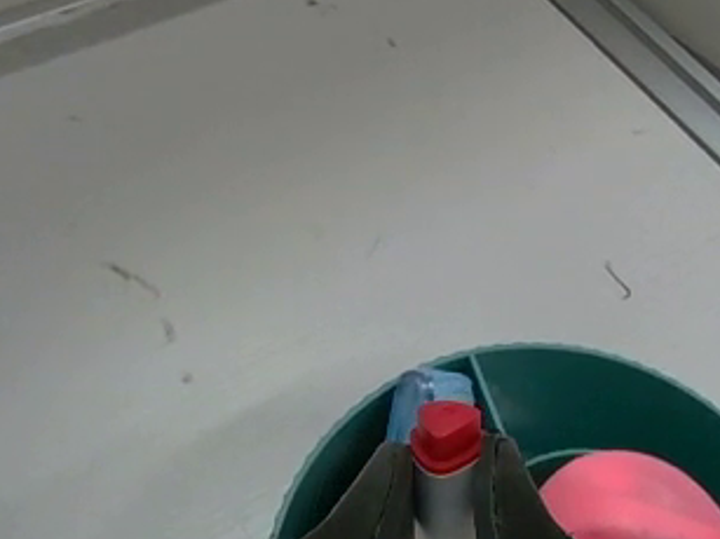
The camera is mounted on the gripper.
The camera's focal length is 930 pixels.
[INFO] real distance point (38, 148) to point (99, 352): 0.103 meters.
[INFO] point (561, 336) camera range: 0.371 meters.
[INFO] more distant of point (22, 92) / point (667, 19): Point (667, 19).
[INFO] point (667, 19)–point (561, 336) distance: 0.245 meters.
